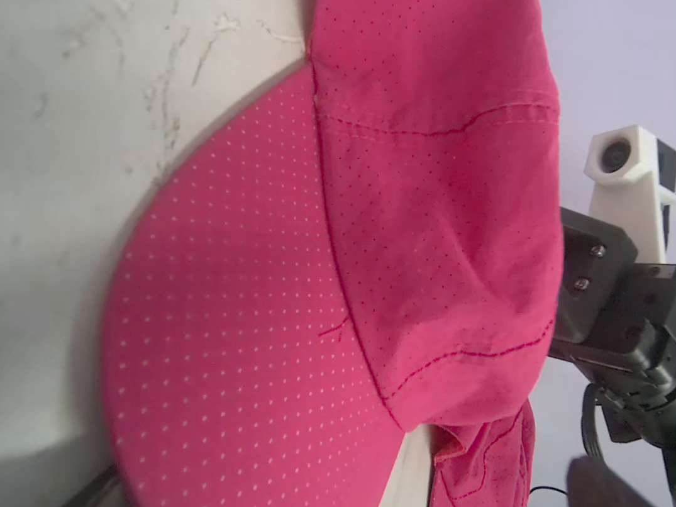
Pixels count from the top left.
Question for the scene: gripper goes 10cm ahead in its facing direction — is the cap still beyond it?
no

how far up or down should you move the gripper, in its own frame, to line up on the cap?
It's 1.0cm up.

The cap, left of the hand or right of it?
My answer: left.

